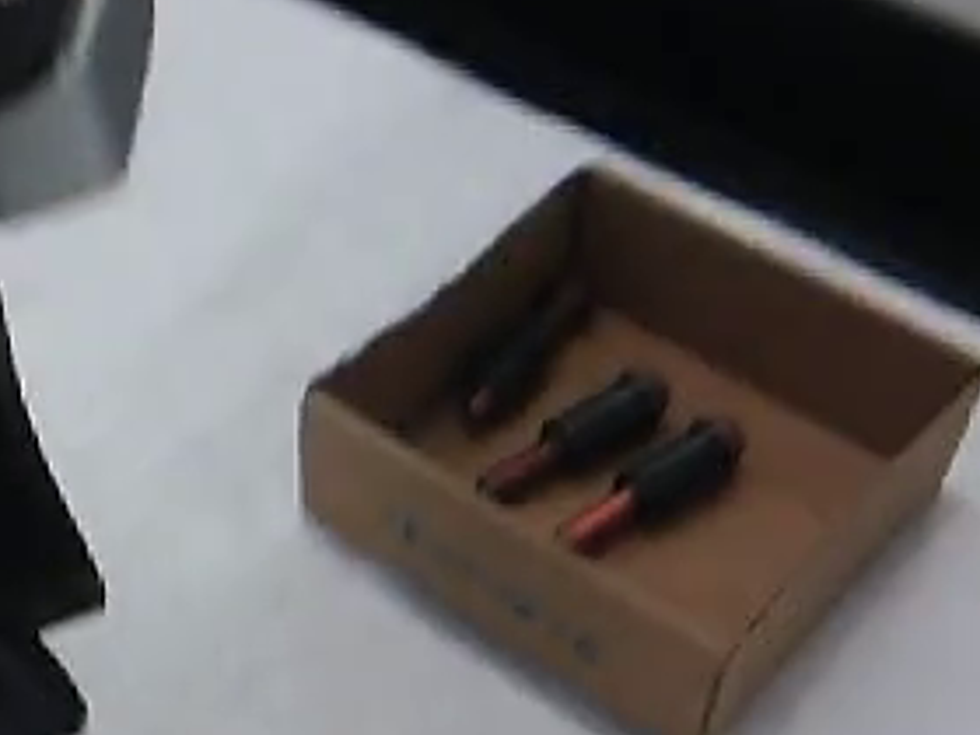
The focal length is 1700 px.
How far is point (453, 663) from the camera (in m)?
0.484
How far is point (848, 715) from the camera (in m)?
0.477
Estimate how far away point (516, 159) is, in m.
0.612
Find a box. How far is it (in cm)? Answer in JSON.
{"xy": [670, 628], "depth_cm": 43.4}
